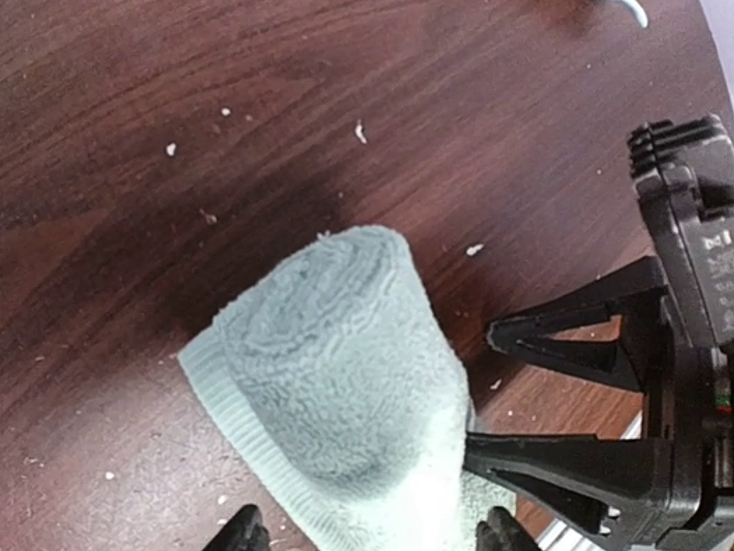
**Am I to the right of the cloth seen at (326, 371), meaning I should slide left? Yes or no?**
Yes

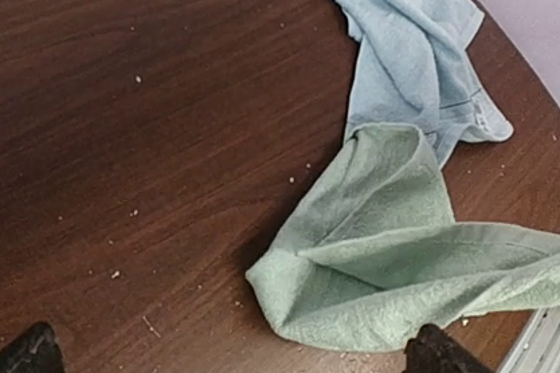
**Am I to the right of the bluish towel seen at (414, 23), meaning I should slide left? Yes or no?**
No

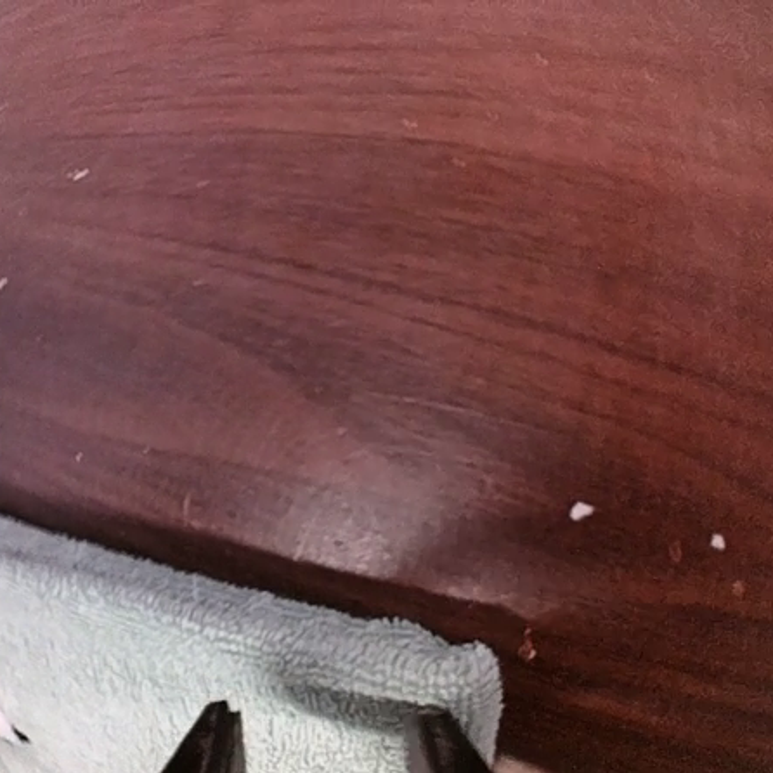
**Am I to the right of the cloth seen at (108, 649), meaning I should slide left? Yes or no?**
Yes

